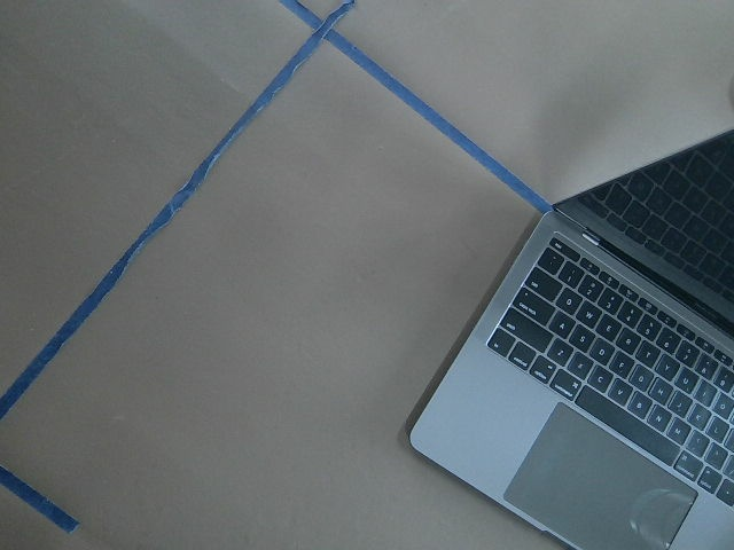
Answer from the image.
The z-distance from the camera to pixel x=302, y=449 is 39.0 cm.
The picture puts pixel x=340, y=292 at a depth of 40.1 cm.
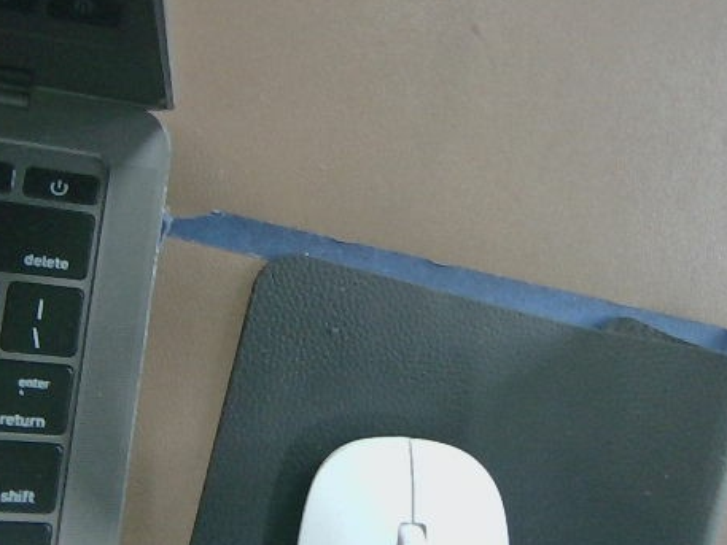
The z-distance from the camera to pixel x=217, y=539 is 19.4 cm.
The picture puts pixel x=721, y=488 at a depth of 23.1 cm.
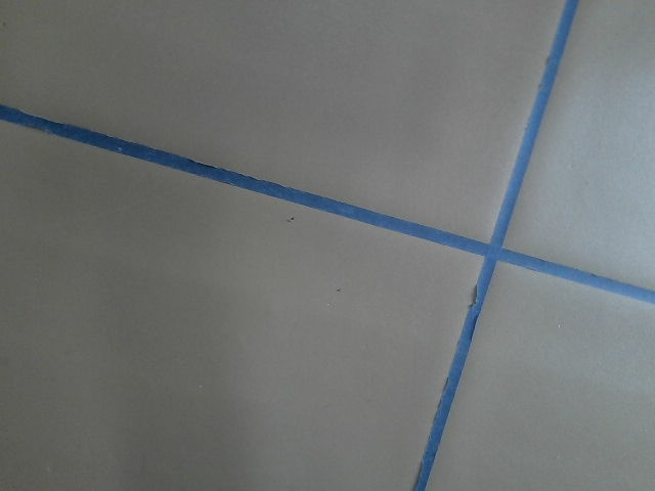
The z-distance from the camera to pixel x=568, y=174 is 36.9 cm.
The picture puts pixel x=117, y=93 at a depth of 32.9 cm.
